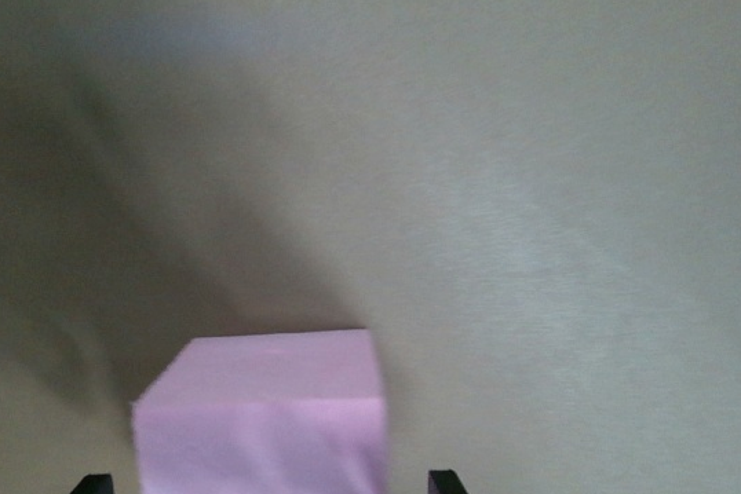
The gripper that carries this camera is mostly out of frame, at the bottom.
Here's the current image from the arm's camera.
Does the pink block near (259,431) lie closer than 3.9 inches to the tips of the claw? Yep
